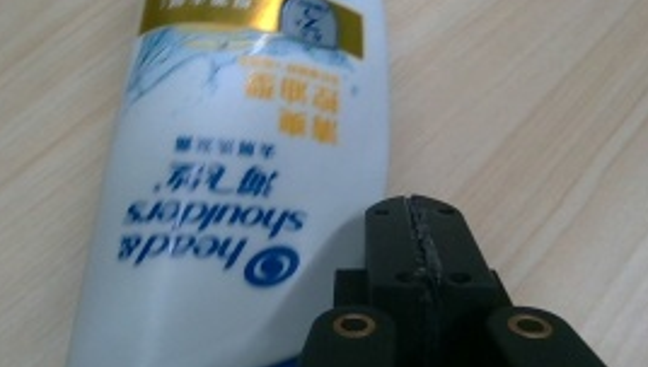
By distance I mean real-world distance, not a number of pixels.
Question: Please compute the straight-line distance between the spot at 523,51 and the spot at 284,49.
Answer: 80 mm

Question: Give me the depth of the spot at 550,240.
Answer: 136 mm

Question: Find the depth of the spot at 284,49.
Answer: 123 mm

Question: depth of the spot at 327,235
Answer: 98 mm

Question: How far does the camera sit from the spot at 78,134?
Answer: 145 mm

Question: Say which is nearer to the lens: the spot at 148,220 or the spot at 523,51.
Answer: the spot at 148,220

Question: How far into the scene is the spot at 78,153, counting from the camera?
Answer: 142 mm

